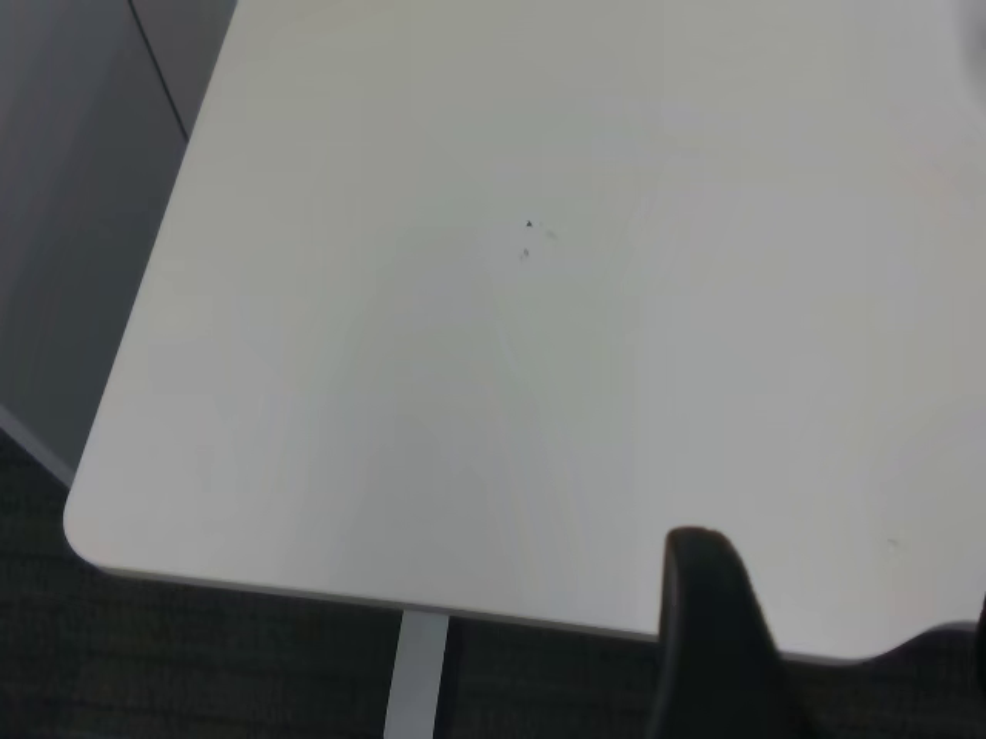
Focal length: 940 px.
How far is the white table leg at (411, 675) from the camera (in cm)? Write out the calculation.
Real span ≈ 6.6 cm
Opposite edges: (393, 673), (439, 680)
Apparent span = √((439 − 393)² + (680 − 673)²) = 47 px
Distance from the camera = focal length × real span / apparent span = 940 × 6.6 / 47 = 132.0 cm
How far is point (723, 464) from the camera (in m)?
0.504
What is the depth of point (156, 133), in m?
1.079
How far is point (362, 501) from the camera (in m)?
0.498
